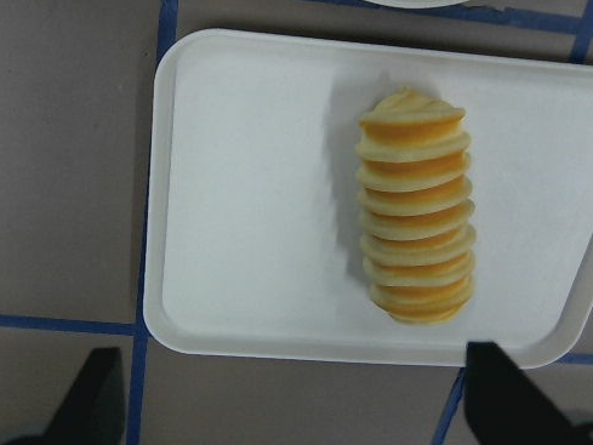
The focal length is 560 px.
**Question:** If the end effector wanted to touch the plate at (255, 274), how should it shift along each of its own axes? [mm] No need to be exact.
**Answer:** 8 millimetres to the left, 47 millimetres down, 213 millimetres forward.

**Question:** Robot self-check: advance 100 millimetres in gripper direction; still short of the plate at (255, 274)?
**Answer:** Yes.

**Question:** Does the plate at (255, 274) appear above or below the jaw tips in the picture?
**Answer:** Above.

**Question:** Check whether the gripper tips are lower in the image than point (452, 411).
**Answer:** No.

